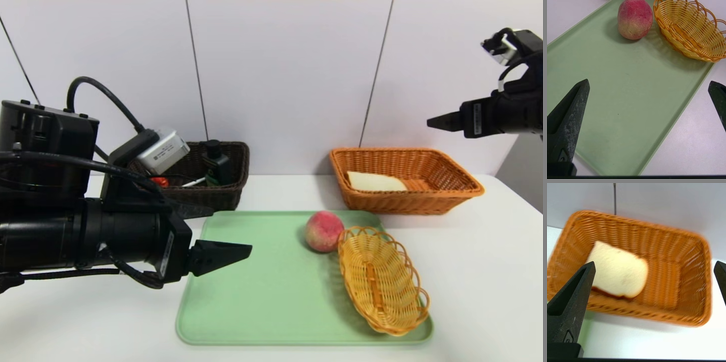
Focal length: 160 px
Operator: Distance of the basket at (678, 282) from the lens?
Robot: 37.7 cm
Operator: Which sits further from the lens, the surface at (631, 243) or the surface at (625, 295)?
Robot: the surface at (631, 243)
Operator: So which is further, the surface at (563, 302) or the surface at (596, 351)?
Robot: the surface at (596, 351)
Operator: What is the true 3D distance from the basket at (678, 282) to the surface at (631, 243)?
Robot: 14.4 cm
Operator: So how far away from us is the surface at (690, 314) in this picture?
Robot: 29.9 cm
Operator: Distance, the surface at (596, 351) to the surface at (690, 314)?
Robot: 19.4 cm
